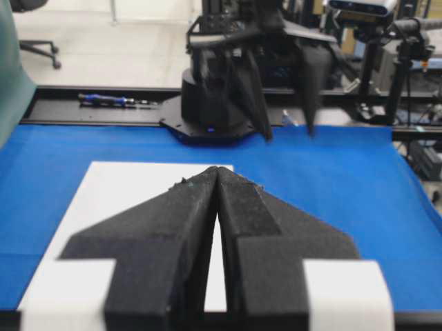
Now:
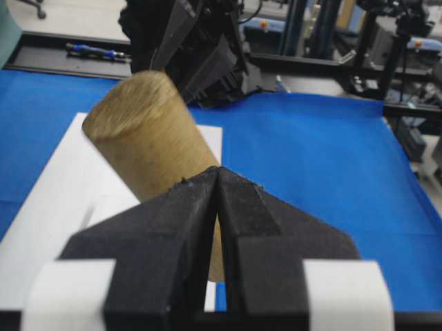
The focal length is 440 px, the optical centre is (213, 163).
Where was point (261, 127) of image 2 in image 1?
[271, 161]
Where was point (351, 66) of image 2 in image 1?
[356, 94]
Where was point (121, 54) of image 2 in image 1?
[132, 100]
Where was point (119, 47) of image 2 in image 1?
[130, 94]
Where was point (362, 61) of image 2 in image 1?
[367, 89]
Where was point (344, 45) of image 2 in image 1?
[352, 71]
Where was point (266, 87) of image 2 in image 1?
[274, 122]
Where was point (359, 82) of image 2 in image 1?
[366, 109]
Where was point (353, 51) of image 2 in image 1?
[357, 79]
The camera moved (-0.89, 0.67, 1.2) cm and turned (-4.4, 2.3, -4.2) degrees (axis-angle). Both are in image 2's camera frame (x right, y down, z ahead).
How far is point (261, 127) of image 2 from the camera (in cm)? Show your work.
In image 1: (271, 161)
Lens distortion: small
With the camera's turn undone = (271, 161) rotated by (4.4, -2.3, 4.2) degrees = (254, 131)
Shift in x = 254 − 261 = -7 px, too small to triangulate
Estimated depth ≈ 70.7 cm
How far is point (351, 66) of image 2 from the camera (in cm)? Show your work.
In image 1: (356, 94)
Lens distortion: small
With the camera's turn undone = (356, 94) rotated by (4.4, -2.3, 4.2) degrees = (344, 70)
Shift in x = 344 − 351 = -7 px, too small to triangulate
Estimated depth ≈ 93.7 cm
